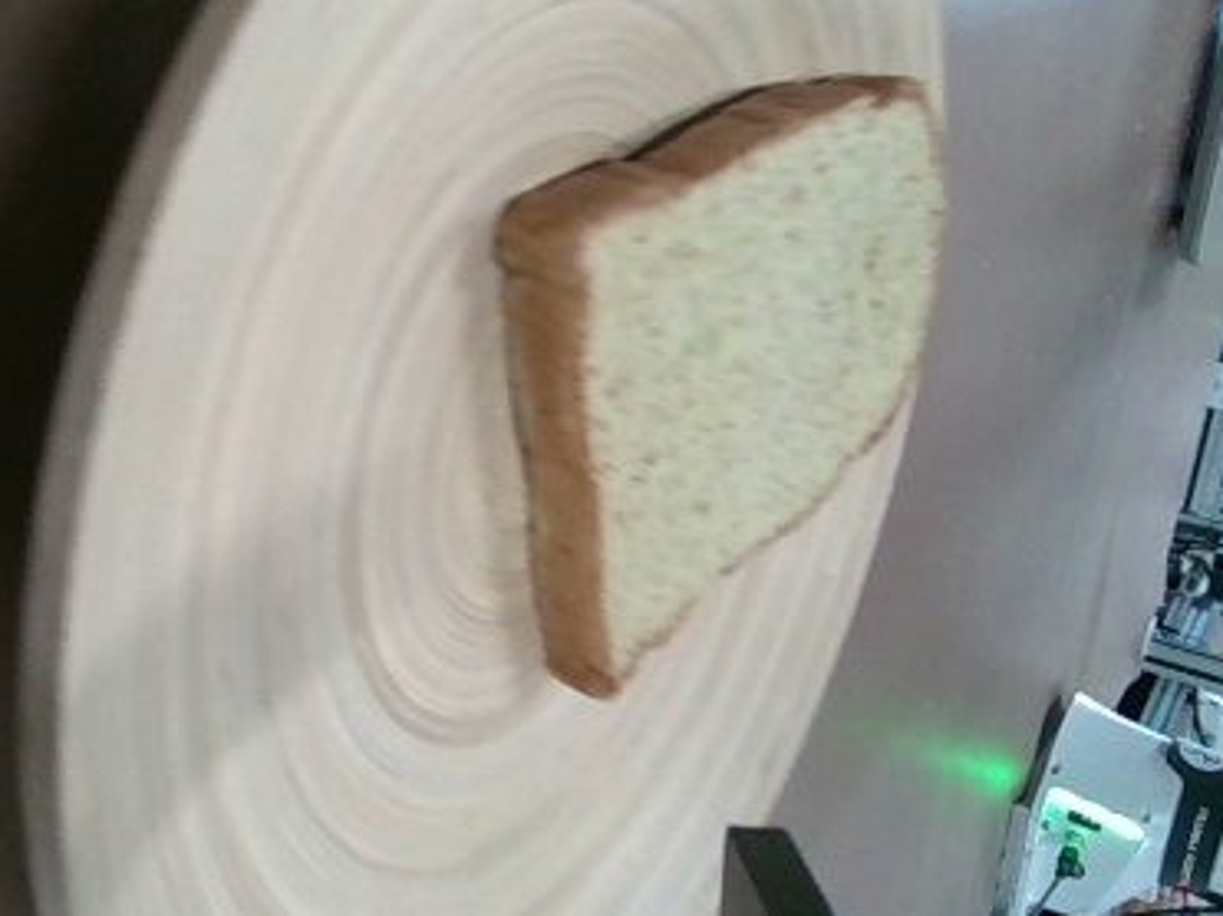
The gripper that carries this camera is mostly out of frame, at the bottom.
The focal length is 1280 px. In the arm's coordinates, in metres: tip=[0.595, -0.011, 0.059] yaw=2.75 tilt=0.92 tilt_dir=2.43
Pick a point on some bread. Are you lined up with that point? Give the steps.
Bread: pixel (720, 288)
Where the gripper would land if lowered straight down: (177, 808)
Offset right in the picture ≈ 0.150 m
Offset up in the picture ≈ 0.047 m
Picture right, in the arm's axes = (cos(yaw), sin(yaw)) = (cos(2.75), sin(2.75)) = (-0.924, 0.382)
Picture up, in the arm's axes = (-sin(yaw), cos(yaw)) = (-0.382, -0.924)
Move = offset right · picture right + offset up · picture up = 0.150 · (-0.924, 0.382) + 0.047 · (-0.382, -0.924) = (-0.157, 0.014) m
Goal = tip + move = (0.595, -0.011) + (-0.157, 0.014) = (0.438, 0.003) m
Length of the move = √((-0.157)² + 0.014²) = 0.158 m
Lined up (within 0.02 m)? 0.158 ≥ 0.02, so no
